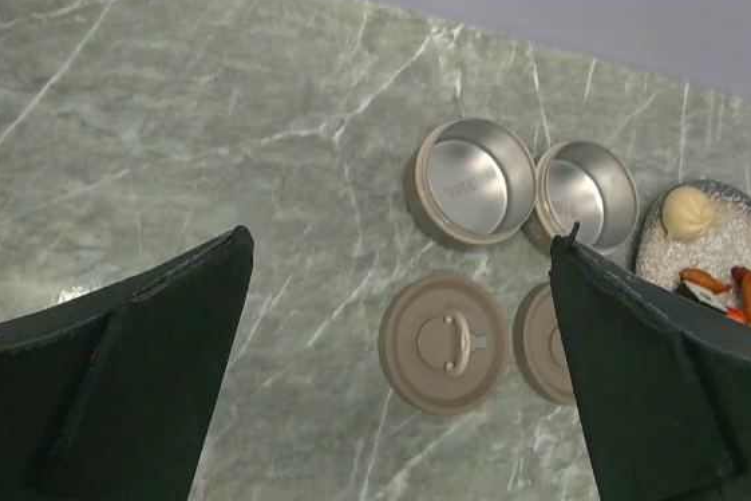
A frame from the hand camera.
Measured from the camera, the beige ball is 0.554 m away.
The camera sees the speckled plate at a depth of 0.627 m.
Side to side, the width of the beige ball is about 0.054 m.
